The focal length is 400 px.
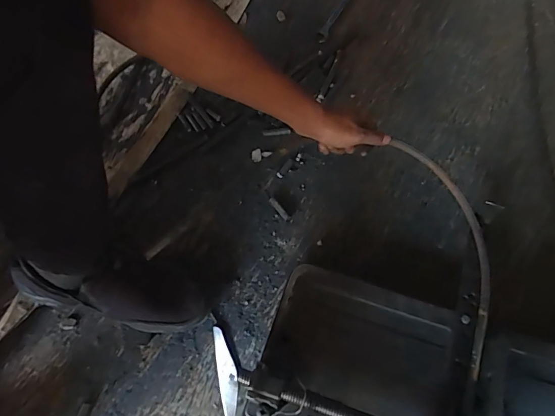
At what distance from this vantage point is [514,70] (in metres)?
0.753

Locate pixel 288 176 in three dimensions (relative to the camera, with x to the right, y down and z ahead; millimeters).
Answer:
(18, -53, 676)

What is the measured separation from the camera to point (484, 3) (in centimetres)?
83.5

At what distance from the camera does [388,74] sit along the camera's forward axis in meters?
0.783

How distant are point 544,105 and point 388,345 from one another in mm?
536

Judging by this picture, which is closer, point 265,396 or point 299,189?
point 265,396

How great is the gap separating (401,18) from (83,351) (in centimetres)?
83.1

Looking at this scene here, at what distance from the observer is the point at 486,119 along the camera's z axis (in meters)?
0.711

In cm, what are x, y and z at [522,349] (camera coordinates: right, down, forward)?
(30.1, 17.3, 49.0)

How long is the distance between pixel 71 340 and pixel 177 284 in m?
0.172

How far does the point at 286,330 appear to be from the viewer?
1.631 ft

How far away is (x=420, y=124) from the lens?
2.282 ft

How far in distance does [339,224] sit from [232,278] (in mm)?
190

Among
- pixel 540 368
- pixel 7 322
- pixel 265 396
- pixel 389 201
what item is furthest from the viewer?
pixel 389 201

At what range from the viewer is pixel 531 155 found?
26.14 inches

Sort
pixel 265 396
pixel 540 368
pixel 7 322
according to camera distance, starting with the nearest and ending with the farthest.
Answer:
pixel 265 396 → pixel 540 368 → pixel 7 322

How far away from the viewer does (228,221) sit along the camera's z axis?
0.646m

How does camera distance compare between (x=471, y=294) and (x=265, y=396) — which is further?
(x=471, y=294)

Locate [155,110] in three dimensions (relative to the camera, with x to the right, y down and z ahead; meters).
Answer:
(-0.229, -0.183, 0.747)

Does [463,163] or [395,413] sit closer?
[395,413]

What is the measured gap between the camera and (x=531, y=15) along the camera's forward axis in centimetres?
80.0

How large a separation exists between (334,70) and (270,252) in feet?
1.256

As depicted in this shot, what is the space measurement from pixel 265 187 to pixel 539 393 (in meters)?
0.458
